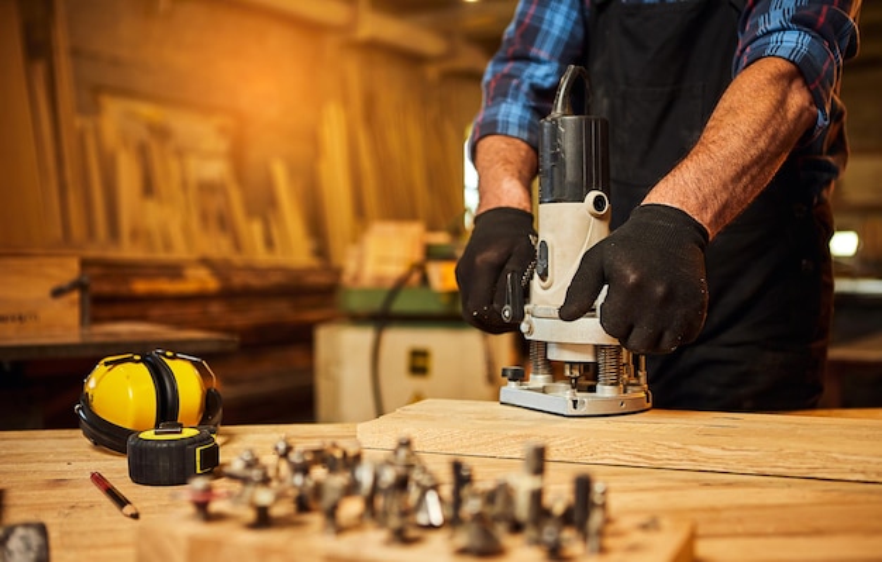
the hand router distance from lens (feet): 4.1
the yellow ear protector distance from lens (feet): 4.0
the tape measure at 171,454 distance from lens (feet): 3.6
the black work glove at 646,281 distance from lens (feet): 3.8
the surface at 784,51 distance from lens (feet): 4.2
the surface at 731,135 distance from lens (feet): 4.1
